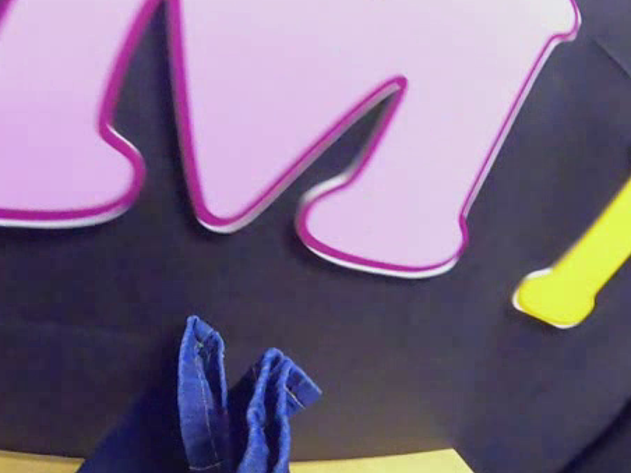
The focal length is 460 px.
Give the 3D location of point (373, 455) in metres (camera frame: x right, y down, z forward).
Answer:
(0.071, 0.275, 0.443)

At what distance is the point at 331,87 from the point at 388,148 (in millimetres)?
47

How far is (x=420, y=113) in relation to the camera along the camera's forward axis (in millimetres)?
207

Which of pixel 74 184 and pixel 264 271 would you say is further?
pixel 264 271

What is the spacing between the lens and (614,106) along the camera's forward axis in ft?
0.826

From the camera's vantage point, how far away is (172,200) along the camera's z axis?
19.4 centimetres

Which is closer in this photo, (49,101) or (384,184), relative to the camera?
(49,101)

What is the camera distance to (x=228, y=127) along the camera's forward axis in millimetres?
180

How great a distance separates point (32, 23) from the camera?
0.120 metres

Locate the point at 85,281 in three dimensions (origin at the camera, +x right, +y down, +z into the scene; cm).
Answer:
(-11.4, 2.1, 20.1)

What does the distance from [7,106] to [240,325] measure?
0.603 ft

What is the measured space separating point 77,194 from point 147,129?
43 mm

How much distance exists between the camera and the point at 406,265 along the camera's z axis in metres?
0.265

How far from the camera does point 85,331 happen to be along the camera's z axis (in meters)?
0.218

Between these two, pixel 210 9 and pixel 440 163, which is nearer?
pixel 210 9

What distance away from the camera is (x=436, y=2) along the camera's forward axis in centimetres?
17.0

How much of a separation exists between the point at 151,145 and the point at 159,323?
0.377ft
